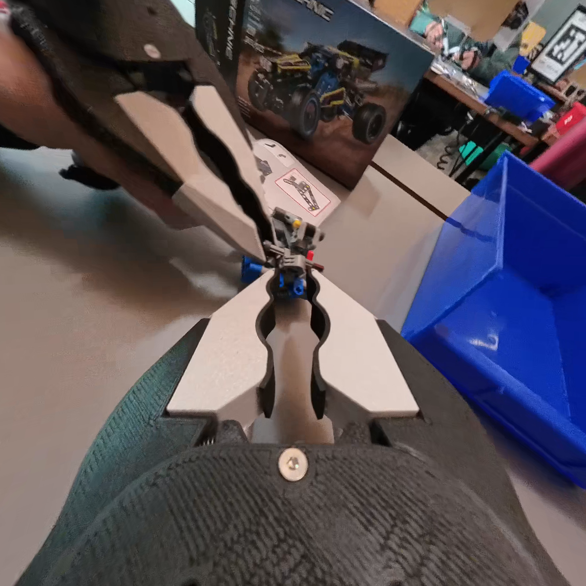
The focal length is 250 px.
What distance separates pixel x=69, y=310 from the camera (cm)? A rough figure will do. 15
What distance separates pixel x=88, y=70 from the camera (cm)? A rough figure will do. 10
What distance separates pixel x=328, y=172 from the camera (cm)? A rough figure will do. 33
